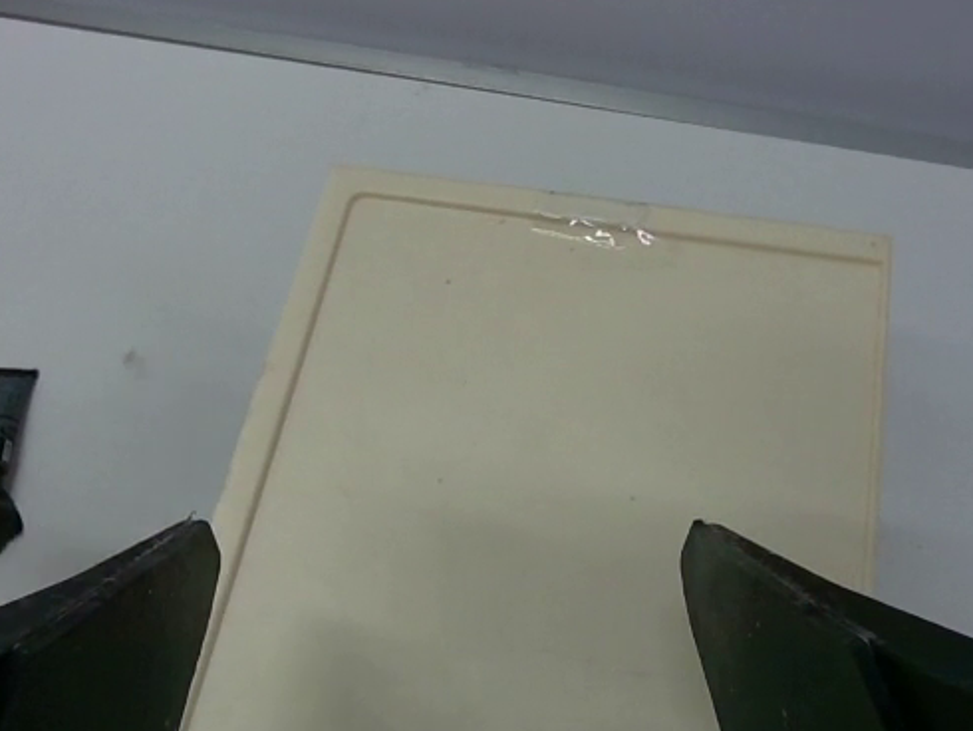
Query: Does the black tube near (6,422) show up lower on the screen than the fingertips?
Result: No.
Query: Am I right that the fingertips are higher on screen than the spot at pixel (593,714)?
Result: Yes.
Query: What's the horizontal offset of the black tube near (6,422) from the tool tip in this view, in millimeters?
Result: Left 276mm.
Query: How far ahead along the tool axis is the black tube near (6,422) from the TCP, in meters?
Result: 0.239m.
